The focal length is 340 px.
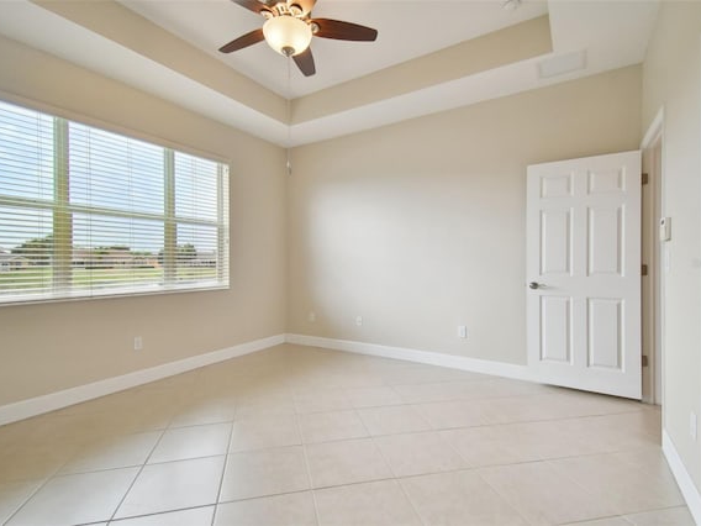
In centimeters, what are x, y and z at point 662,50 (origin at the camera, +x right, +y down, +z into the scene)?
(206, -141, 229)

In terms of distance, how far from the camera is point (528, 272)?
3.35 meters

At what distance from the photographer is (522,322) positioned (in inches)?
136

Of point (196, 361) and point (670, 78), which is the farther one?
point (196, 361)

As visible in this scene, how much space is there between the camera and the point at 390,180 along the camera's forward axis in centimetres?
422

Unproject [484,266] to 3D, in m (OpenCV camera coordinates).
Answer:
(1.43, 0.03, 3.65)

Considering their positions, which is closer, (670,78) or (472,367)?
(670,78)

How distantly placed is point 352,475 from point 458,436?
86cm

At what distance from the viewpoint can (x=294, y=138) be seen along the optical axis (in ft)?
15.2

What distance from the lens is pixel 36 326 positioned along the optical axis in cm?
257

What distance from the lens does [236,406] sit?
2.76m

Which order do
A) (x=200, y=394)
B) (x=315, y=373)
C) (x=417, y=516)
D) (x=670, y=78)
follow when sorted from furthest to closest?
(x=315, y=373), (x=200, y=394), (x=670, y=78), (x=417, y=516)

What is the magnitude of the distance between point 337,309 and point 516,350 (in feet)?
7.24

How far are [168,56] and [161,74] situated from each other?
0.62 ft

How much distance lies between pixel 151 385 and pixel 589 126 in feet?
15.8

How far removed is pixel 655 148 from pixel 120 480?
4.45m

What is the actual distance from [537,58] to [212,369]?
14.2 ft

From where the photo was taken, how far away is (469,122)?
3.72 m

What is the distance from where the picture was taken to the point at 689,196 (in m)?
1.75

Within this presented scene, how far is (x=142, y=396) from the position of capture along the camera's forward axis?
9.66 ft

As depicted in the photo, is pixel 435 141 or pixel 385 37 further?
pixel 435 141

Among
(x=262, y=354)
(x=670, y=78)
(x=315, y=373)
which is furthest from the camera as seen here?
(x=262, y=354)

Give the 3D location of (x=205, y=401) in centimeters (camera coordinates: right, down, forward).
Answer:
(-125, 119, 285)
